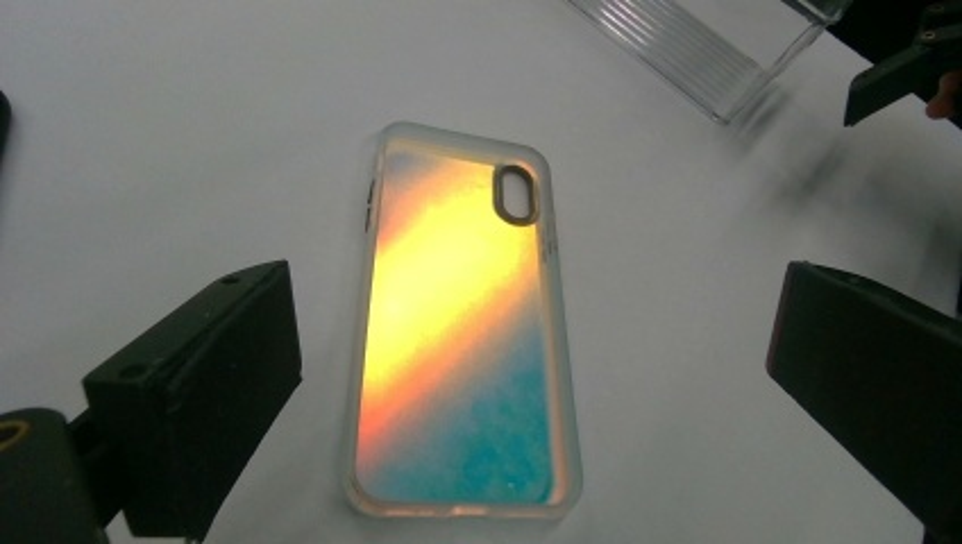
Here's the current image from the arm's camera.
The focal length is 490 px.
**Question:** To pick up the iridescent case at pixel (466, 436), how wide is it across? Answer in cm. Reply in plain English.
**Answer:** Around 7.6 centimeters, I'd say.

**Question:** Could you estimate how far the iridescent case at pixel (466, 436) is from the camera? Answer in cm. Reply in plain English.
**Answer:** Depth: 15.9 centimeters.

